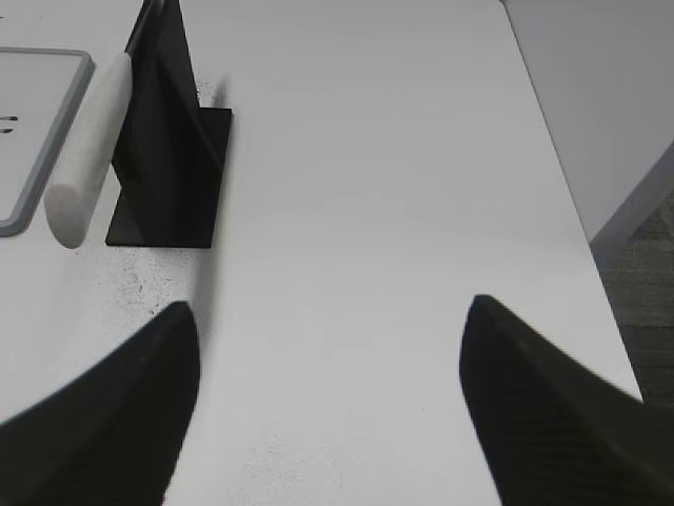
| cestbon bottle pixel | Can't see any cestbon bottle |
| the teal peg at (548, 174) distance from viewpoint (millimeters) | No teal peg in view |
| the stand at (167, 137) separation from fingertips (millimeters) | 296 |
